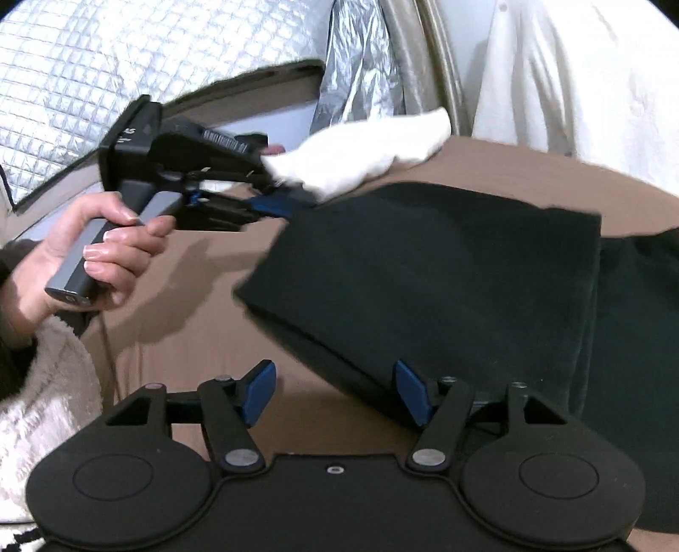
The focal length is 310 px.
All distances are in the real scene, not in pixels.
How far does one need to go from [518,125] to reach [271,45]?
0.84m

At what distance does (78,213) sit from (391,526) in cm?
26.9

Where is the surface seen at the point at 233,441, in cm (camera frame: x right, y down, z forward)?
(-2.2, 3.2, 6.4)

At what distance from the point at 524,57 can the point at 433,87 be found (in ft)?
2.06

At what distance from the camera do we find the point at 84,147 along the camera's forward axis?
693 millimetres

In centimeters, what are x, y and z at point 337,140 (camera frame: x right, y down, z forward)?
(0.7, -30.6, 57.5)

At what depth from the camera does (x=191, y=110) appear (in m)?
0.90

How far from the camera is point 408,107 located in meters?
1.16

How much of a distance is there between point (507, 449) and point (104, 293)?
0.25 meters

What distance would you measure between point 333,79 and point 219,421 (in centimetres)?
133.8

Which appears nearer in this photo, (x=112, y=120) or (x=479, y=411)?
(x=479, y=411)

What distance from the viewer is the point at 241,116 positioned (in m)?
1.01

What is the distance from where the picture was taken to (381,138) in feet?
1.80

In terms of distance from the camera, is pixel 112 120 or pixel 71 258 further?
pixel 112 120

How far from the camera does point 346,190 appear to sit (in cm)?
50.8

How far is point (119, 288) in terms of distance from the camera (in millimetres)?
193

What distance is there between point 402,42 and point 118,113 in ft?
3.66

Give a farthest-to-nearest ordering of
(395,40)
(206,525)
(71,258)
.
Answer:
(395,40) → (71,258) → (206,525)

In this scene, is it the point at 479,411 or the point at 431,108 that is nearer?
the point at 479,411

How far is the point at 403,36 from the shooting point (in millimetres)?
992

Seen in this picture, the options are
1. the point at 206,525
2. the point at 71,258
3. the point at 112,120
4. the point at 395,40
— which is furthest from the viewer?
the point at 395,40

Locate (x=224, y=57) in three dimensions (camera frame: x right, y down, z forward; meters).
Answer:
(-0.354, -0.772, 0.777)

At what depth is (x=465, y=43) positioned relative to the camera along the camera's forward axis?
3.272ft
